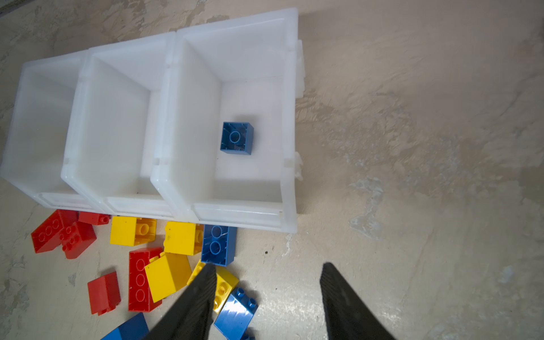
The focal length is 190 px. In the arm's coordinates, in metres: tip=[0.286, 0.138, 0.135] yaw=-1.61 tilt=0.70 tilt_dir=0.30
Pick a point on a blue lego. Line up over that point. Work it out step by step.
Blue lego: pixel (237, 137)
Going straight down, the gripper lands at: (299, 239)
Gap right in the image ≈ -0.069 m
Gap up in the image ≈ 0.109 m
Image right, in the arm's axes = (cos(yaw), sin(yaw)) = (cos(-1.61), sin(-1.61)) = (-0.039, -0.999)
Image up, in the arm's axes = (-sin(yaw), cos(yaw)) = (0.999, -0.039)
Move = gap right × image right + gap up × image up = -0.069 × (-0.039, -0.999) + 0.109 × (0.999, -0.039) = (0.112, 0.065) m
New position = tip + move = (0.286, 0.138) + (0.112, 0.065) = (0.398, 0.203) m
Length of the move = √(0.112² + 0.065²) = 0.129 m
Already lined up (within 0.02 m)? 0.129 ≥ 0.02, so no
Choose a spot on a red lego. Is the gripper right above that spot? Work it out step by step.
Red lego: pixel (104, 295)
Going straight down, the gripper lands at: (299, 239)
Gap right in the image ≈ -0.258 m
Gap up in the image ≈ -0.077 m
Image right, in the arm's axes = (cos(yaw), sin(yaw)) = (cos(-1.61), sin(-1.61)) = (-0.039, -0.999)
Image up, in the arm's axes = (-sin(yaw), cos(yaw)) = (0.999, -0.039)
Move = gap right × image right + gap up × image up = -0.258 × (-0.039, -0.999) + (-0.077) × (0.999, -0.039) = (-0.067, 0.261) m
New position = tip + move = (0.286, 0.138) + (-0.067, 0.261) = (0.219, 0.399) m
Length of the move = √((-0.067)² + 0.261²) = 0.269 m
Lined up (within 0.02 m)? 0.269 ≥ 0.02, so no
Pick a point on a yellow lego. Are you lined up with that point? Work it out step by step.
Yellow lego: pixel (133, 230)
Going straight down, the gripper lands at: (299, 239)
Gap right in the image ≈ -0.199 m
Gap up in the image ≈ 0.004 m
Image right, in the arm's axes = (cos(yaw), sin(yaw)) = (cos(-1.61), sin(-1.61)) = (-0.039, -0.999)
Image up, in the arm's axes = (-sin(yaw), cos(yaw)) = (0.999, -0.039)
Move = gap right × image right + gap up × image up = -0.199 × (-0.039, -0.999) + 0.004 × (0.999, -0.039) = (0.012, 0.199) m
New position = tip + move = (0.286, 0.138) + (0.012, 0.199) = (0.298, 0.337) m
Length of the move = √(0.012² + 0.199²) = 0.199 m
Lined up (within 0.02 m)? 0.199 ≥ 0.02, so no
